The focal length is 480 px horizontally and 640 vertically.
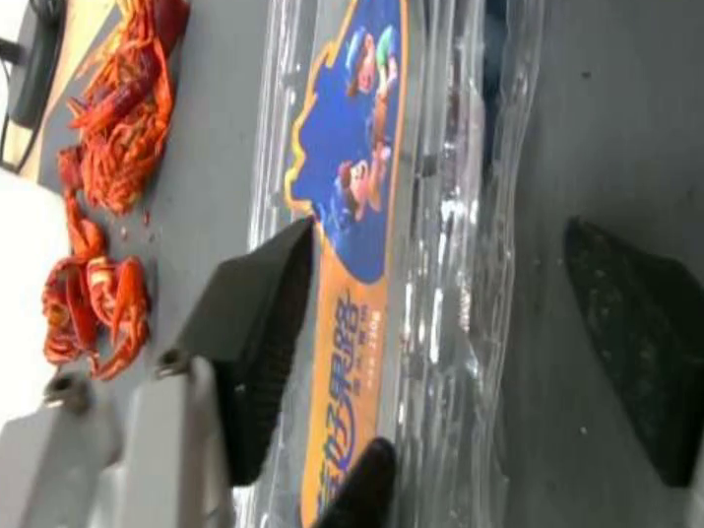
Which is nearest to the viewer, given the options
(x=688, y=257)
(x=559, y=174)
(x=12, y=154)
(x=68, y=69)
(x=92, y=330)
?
(x=688, y=257)

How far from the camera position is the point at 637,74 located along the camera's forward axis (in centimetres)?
11.4

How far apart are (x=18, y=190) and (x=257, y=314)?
0.453 metres

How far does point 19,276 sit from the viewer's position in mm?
410

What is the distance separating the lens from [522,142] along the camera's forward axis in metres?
0.137

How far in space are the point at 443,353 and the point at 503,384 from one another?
19 millimetres

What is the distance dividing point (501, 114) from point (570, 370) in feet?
0.199

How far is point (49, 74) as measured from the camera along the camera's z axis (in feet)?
2.027

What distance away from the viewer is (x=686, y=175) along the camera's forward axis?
10.4 centimetres

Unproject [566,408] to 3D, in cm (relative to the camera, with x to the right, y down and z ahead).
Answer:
(5.6, 2.8, 12.0)

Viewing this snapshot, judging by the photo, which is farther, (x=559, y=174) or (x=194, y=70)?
(x=194, y=70)

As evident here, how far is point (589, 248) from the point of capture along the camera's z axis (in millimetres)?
102

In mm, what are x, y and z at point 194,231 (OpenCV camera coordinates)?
(-91, -14, 286)

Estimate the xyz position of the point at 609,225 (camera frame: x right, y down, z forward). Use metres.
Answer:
(0.067, -0.007, 0.116)

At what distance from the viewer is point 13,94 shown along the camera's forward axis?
0.671 m

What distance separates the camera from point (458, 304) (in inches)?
5.56

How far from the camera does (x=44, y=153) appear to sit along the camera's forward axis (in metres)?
0.583

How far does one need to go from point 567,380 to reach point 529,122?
0.057 metres

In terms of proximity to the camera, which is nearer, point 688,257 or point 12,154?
point 688,257

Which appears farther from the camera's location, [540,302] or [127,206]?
[127,206]

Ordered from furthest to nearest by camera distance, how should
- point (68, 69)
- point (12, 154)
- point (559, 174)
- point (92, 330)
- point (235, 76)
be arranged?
point (12, 154)
point (68, 69)
point (92, 330)
point (235, 76)
point (559, 174)

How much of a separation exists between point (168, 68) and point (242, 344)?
1.004 feet
